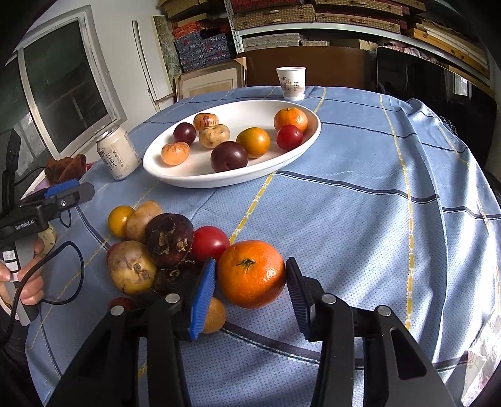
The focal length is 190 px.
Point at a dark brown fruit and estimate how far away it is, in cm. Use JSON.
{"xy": [228, 156], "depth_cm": 18.9}
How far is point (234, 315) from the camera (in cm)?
12.2
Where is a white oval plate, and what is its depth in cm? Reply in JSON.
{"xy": [246, 117], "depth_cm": 32.9}
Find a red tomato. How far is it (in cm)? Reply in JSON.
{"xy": [289, 136], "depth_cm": 21.0}
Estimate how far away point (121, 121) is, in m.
1.101
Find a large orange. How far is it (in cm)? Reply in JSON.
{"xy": [251, 269], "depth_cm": 10.6}
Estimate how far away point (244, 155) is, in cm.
19.4
